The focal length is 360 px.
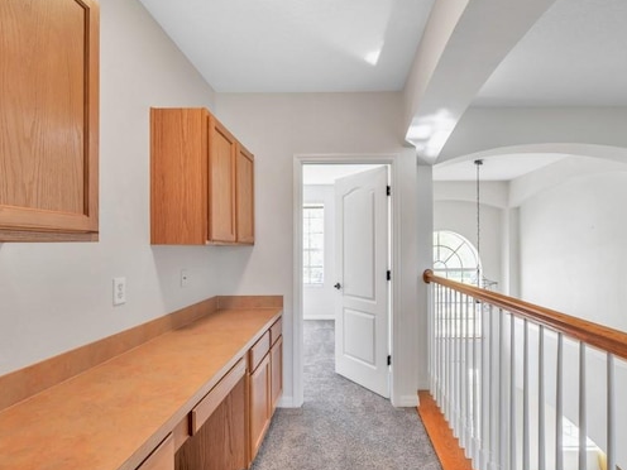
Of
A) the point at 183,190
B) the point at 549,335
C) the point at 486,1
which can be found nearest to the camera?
the point at 486,1

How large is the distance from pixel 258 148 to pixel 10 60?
2106mm

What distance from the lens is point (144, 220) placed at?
1936mm

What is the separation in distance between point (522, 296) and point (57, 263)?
6.86m

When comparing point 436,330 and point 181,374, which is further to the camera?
point 436,330

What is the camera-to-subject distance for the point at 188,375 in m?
1.41

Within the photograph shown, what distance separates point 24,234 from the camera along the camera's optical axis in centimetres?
90

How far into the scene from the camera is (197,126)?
6.47 ft

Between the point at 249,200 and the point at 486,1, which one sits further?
the point at 249,200

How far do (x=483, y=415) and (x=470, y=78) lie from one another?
5.53 ft

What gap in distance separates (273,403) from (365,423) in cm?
69

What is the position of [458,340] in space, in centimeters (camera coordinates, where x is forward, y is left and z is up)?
(224, -95, -68)

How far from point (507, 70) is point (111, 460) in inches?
115

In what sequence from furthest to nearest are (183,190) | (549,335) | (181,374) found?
1. (549,335)
2. (183,190)
3. (181,374)

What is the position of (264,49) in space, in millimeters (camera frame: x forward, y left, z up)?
(2336, 297, 1176)

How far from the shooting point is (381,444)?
7.52ft

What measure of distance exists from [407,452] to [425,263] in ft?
4.73

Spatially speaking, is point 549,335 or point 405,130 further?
point 549,335

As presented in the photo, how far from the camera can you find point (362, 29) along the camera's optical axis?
6.71 ft

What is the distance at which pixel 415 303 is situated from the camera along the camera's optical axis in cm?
280

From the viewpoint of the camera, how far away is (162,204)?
1980mm

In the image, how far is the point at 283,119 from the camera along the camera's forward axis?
2.93 meters

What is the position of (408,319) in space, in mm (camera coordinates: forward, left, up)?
(2797, -771, -671)
